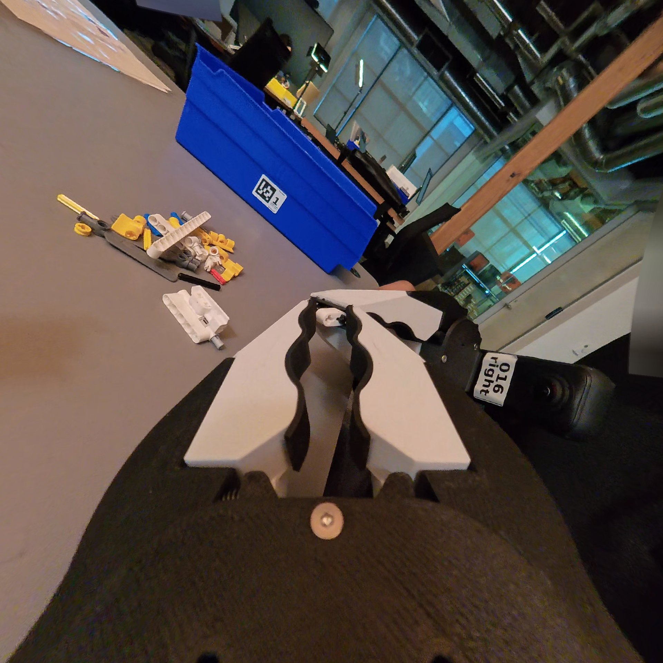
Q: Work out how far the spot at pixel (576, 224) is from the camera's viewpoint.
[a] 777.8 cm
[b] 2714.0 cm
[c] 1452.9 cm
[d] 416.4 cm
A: d
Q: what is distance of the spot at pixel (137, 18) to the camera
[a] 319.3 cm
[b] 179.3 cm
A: b
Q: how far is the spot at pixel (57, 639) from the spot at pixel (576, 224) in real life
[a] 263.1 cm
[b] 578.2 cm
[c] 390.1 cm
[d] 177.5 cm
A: b
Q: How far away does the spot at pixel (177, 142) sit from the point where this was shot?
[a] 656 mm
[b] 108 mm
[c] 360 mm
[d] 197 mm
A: c
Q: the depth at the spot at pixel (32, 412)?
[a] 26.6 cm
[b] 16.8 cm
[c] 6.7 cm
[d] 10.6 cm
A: d
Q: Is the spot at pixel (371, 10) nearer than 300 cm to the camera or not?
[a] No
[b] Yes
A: a
